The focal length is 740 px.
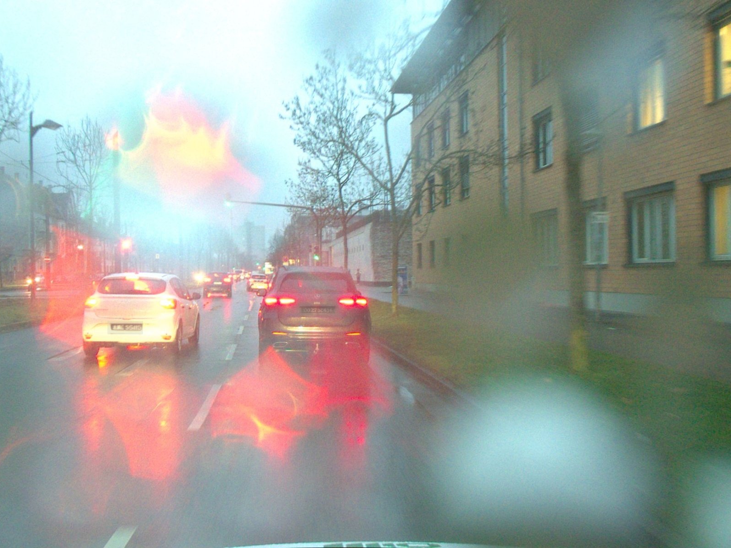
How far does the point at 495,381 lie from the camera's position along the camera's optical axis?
9.50 metres

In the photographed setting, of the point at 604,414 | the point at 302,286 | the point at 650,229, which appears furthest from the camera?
the point at 650,229

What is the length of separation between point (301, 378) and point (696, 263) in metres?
11.4

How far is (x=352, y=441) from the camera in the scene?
11167mm

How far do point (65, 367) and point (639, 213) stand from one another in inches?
621

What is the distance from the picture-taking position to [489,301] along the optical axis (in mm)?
31728

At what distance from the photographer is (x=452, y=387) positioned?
973 cm

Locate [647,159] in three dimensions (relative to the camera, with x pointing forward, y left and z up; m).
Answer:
(20.28, -7.66, 2.98)

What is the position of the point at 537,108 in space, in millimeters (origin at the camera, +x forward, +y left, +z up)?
(28374, -6547, 6057)

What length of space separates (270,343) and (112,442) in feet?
11.4

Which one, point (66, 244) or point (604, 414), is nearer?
point (604, 414)

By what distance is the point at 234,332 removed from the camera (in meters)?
11.1

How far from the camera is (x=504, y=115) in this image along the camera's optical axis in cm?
3250

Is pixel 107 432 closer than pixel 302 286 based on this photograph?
No

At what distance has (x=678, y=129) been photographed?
18.7 m

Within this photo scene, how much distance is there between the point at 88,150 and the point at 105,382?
2436 centimetres

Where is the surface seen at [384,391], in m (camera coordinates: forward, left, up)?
(11.30, -0.29, -1.72)

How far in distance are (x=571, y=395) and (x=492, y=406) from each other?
884 millimetres

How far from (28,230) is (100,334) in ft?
194

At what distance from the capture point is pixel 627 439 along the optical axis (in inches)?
243

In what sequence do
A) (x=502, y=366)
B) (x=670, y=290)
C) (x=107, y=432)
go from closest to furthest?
1. (x=502, y=366)
2. (x=107, y=432)
3. (x=670, y=290)

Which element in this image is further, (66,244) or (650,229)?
(66,244)

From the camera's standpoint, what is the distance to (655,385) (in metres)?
8.62
